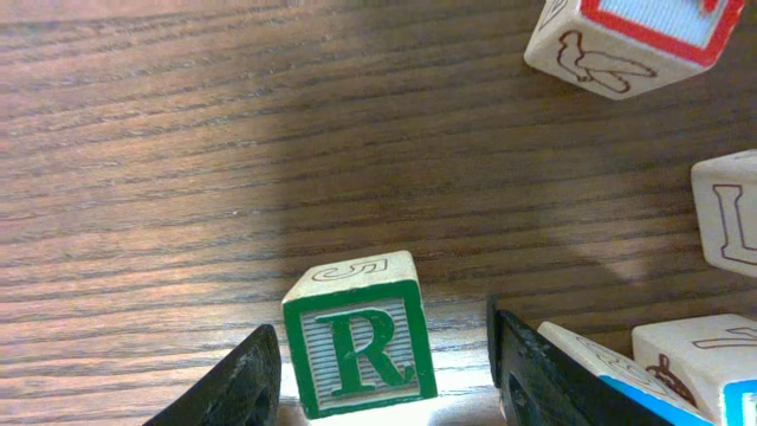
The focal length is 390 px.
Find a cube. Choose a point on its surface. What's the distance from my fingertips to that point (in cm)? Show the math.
Where the fingertips would meet: pixel (374, 352), depth ≈ 9.5 cm
Cube: pixel (353, 307), depth ≈ 8.2 cm
Ahead = object depth - fingertip depth = 8.2 - 9.5 = -1.3 cm
Right of the fingertips ≈ -0.4 cm
Down from the fingertips ≈ -1.4 cm
Total distance = √(ahead² + right² + down²) = √((-1.3)² + (-0.4)² + (-1.4)²) = 2.0 cm
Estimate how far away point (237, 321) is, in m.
0.114
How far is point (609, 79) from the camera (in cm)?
9.4
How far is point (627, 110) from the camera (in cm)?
10.6
